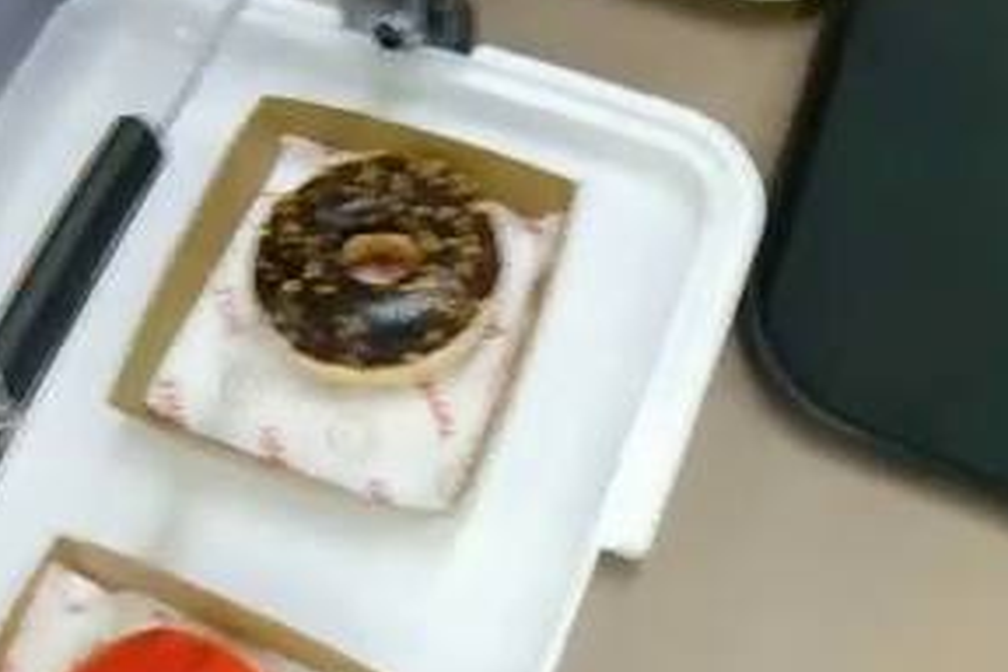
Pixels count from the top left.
the chocolate donut at (x=383, y=257) width across:
3 inches
